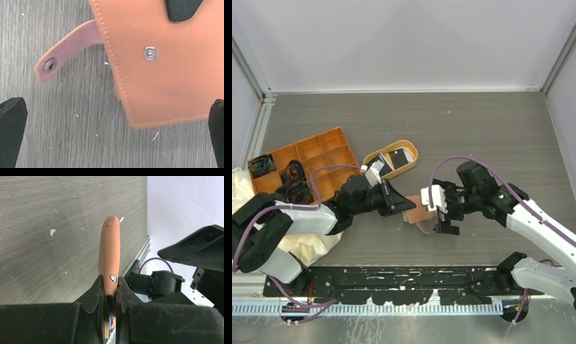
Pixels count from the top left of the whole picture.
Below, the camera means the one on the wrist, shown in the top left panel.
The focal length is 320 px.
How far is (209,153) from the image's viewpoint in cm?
28.7

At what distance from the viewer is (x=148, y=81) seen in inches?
7.55

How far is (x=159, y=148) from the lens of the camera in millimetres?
279

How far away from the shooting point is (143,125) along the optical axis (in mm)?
209

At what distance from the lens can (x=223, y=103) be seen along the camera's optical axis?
0.439 feet

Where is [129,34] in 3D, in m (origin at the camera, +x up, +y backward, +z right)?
(0.028, -0.179, 0.010)

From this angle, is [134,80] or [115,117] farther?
[115,117]

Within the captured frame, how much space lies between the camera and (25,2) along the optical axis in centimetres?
25.3

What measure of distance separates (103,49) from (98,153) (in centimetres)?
8.7

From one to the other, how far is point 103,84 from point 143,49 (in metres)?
0.091

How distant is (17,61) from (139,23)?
0.122m

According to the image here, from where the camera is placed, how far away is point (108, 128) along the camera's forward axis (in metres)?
0.271

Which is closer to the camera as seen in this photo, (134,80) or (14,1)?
(134,80)

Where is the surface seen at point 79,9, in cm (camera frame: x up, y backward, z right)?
(6.1, -26.0, -2.6)

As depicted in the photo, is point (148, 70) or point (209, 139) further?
point (209, 139)

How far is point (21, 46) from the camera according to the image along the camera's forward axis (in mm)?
255
